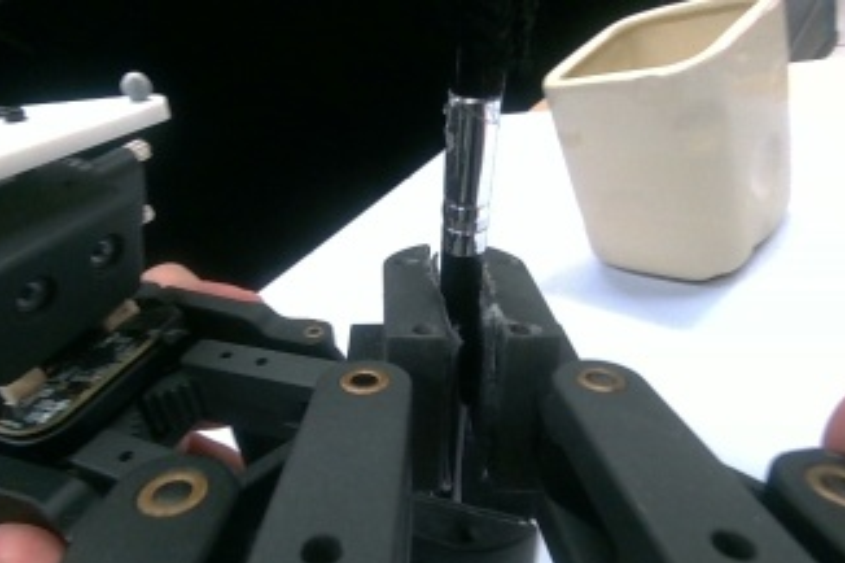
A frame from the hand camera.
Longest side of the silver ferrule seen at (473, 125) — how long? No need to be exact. approx. 25 mm
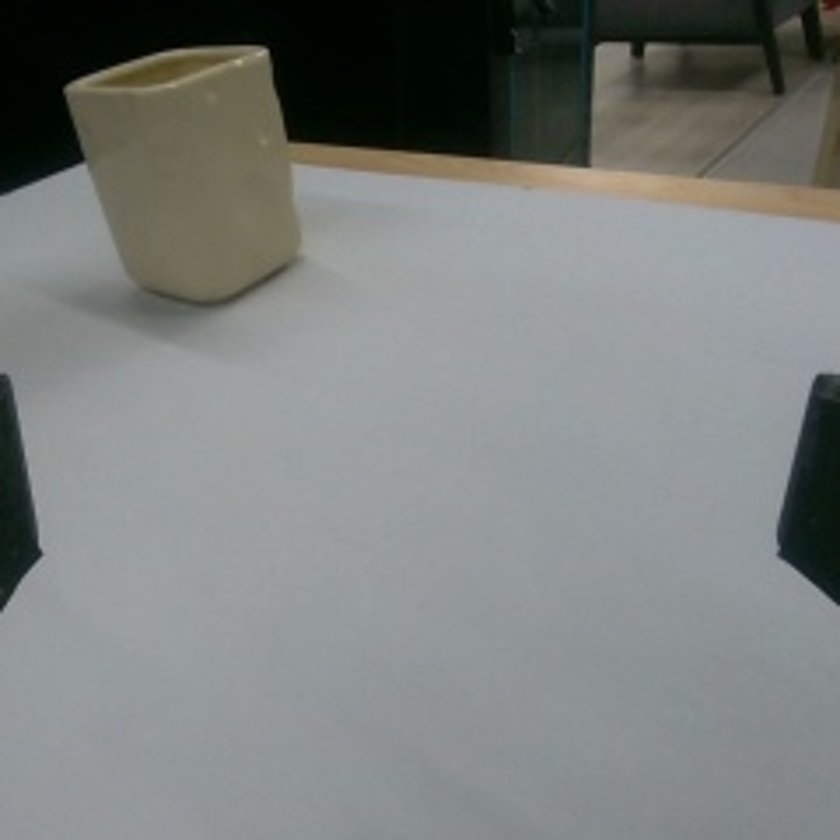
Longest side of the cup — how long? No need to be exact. approx. 138 mm
